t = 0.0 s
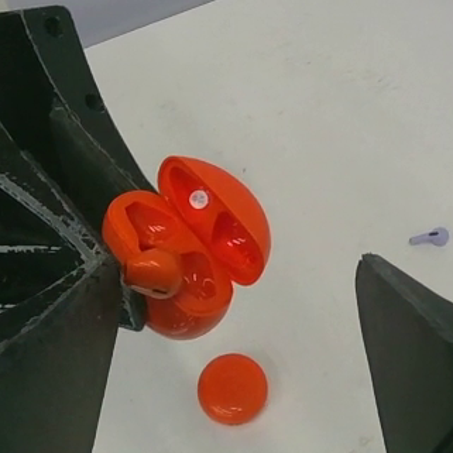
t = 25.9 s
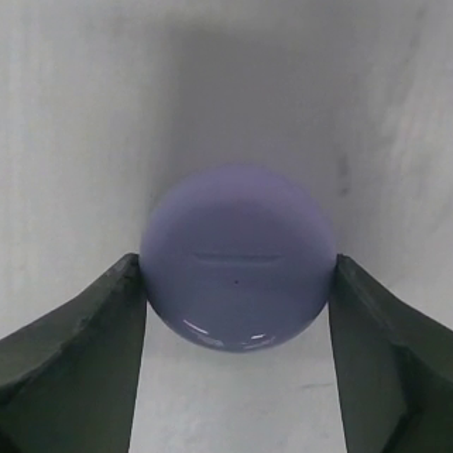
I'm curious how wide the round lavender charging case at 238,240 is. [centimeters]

4.6

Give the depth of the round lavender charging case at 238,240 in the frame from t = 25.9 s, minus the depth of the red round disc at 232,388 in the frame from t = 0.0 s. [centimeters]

-25.1

